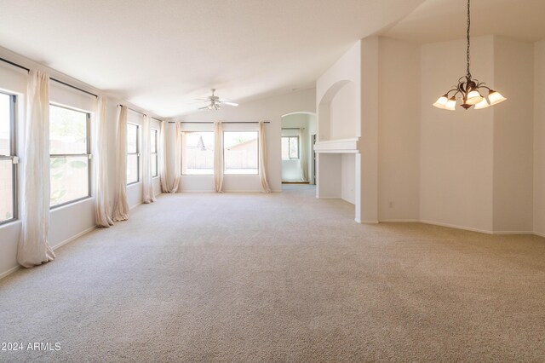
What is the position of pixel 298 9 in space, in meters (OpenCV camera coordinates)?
(0.34, -2.23, 4.21)

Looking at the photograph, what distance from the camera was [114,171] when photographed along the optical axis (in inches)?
257

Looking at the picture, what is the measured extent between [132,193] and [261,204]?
123 inches

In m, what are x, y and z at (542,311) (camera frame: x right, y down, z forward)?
(2.14, 1.03, 2.58)

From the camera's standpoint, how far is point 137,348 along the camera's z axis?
2104mm

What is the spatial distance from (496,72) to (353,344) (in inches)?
201

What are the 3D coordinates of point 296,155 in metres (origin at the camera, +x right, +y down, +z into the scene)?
(1.07, -1.14, 14.22)

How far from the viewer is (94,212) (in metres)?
5.62

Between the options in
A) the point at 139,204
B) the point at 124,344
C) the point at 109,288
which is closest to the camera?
the point at 124,344

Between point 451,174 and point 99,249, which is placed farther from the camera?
point 451,174

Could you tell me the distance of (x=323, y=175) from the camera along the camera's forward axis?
30.8 ft

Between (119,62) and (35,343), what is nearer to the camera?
(35,343)

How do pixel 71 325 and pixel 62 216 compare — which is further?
pixel 62 216

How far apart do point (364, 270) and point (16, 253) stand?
384cm

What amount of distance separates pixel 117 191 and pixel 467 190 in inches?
255

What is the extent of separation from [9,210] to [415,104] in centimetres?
634

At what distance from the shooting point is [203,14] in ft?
12.2

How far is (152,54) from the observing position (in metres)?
4.61

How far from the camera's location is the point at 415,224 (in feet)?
19.3

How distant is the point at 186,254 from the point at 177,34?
2780 mm

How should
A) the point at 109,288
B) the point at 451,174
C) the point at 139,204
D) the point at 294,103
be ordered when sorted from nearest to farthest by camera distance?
the point at 109,288
the point at 451,174
the point at 139,204
the point at 294,103

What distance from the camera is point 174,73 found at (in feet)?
19.0

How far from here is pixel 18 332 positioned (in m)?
2.28
